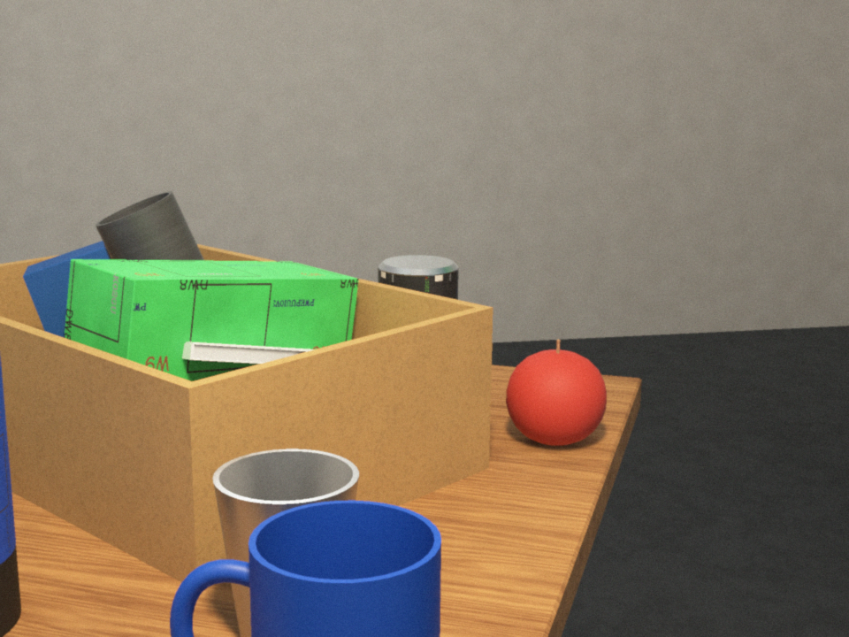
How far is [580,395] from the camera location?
85.9 cm

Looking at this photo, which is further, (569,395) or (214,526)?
(569,395)

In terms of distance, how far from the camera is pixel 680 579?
2.051 m

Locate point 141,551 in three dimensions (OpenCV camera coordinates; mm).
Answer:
(-168, 139, 694)

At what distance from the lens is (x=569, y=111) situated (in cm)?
343.5

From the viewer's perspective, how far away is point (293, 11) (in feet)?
10.513

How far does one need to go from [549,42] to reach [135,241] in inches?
104.12

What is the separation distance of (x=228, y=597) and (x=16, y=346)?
0.231 meters

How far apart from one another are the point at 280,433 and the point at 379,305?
0.215 meters

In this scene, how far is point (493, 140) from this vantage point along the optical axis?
3.410 metres

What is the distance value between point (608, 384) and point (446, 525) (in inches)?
13.47

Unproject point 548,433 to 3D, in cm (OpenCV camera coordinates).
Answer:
(9.2, 8.6, 86.7)

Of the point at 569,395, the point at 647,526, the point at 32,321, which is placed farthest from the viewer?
the point at 647,526

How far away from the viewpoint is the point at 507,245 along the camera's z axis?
3496 mm

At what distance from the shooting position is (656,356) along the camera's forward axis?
11.239ft

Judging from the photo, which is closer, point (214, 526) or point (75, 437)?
point (214, 526)

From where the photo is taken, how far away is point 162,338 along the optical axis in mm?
755

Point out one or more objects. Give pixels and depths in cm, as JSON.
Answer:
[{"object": "box", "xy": [204, 309], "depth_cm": 77.5}]
